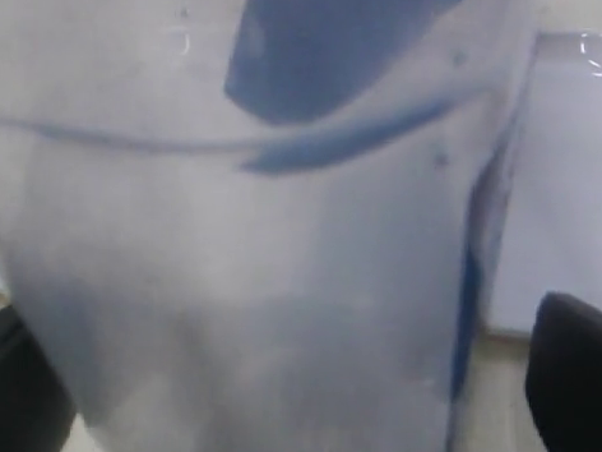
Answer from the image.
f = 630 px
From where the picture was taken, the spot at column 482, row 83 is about 11.3 in away.
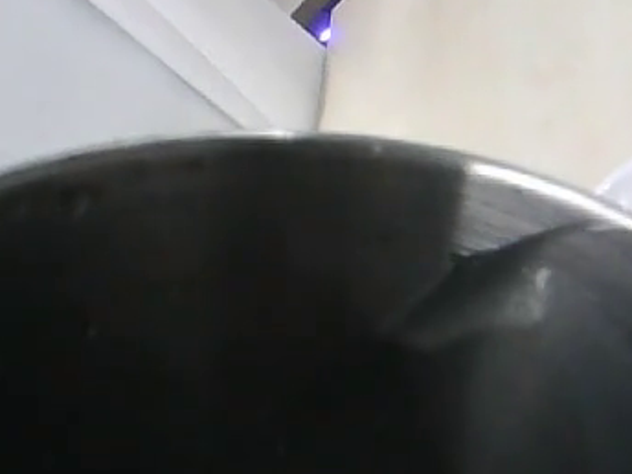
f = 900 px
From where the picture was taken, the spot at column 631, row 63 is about 18.8 in away.
